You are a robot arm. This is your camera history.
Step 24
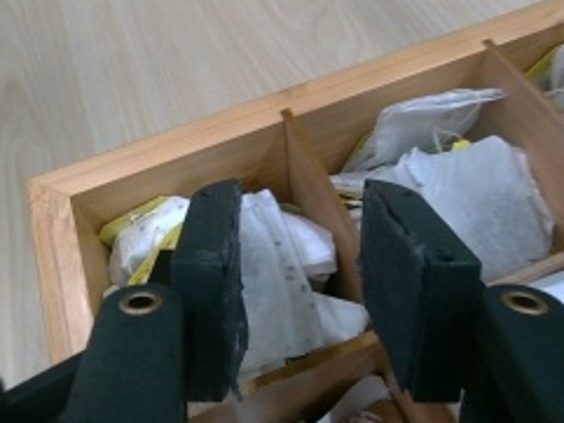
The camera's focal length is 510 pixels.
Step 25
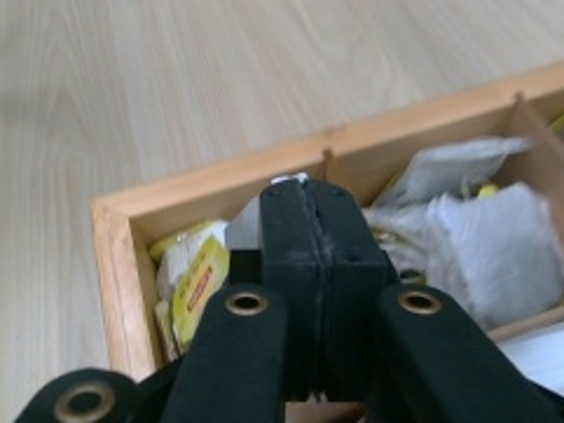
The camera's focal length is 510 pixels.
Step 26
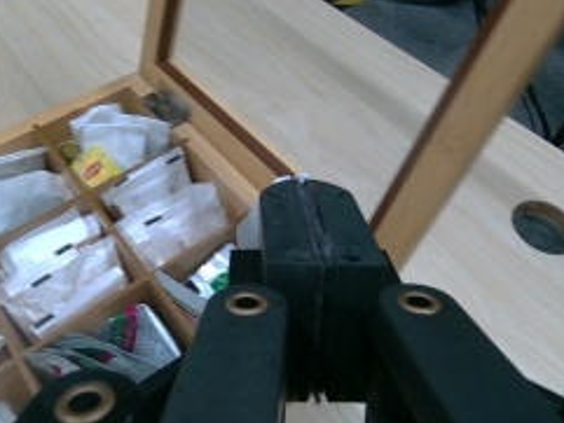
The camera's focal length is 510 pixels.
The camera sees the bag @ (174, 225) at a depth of 11.6 in.
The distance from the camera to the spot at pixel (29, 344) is 9.3 in.
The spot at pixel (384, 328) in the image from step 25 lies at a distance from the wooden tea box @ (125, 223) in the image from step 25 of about 4.3 in.
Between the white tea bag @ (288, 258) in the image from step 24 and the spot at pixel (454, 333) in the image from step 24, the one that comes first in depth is the spot at pixel (454, 333) in the image from step 24.
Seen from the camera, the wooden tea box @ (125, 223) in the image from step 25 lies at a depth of 6.3 in.
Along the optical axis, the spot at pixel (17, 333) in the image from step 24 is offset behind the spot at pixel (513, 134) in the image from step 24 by 1.4 in.
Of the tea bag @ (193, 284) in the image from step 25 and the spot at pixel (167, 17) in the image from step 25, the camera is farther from the spot at pixel (167, 17) in the image from step 25.
